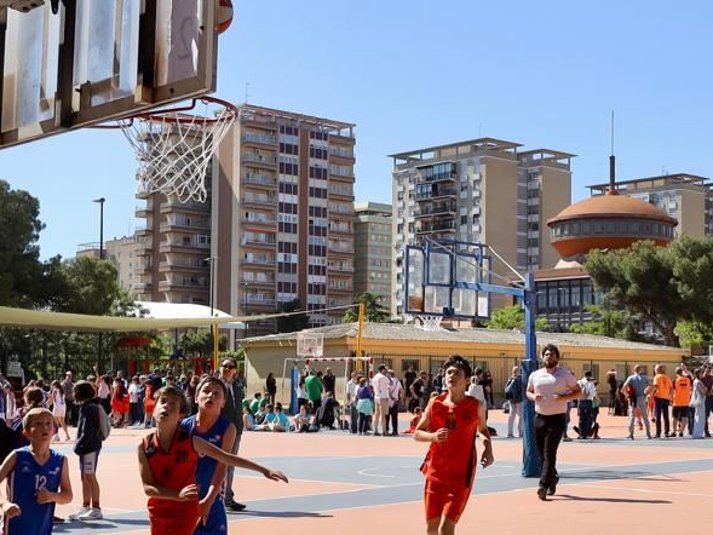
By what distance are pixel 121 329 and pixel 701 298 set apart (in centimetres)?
3120

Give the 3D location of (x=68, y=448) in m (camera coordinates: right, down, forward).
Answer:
(-7.22, 4.64, 34.40)

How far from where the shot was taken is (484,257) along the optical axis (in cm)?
4811

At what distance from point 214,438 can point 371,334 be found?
43.0 meters

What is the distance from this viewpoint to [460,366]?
1011 cm

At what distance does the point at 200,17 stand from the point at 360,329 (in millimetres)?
37087

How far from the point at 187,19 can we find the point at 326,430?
3413 cm

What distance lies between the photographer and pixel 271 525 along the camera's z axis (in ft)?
49.8

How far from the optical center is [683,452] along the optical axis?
27.5m

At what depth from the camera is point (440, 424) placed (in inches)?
394

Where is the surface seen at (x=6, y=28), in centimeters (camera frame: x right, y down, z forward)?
(-206, -142, 830)

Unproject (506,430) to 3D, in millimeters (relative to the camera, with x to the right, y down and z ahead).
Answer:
(4389, 4770, 37902)

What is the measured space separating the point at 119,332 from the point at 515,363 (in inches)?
686

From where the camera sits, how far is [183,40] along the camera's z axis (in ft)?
22.5

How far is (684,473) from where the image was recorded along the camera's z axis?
2183 centimetres

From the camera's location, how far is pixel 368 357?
51.5 meters

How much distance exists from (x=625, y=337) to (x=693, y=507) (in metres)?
60.4

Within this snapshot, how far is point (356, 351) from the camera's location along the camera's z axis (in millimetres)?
49392
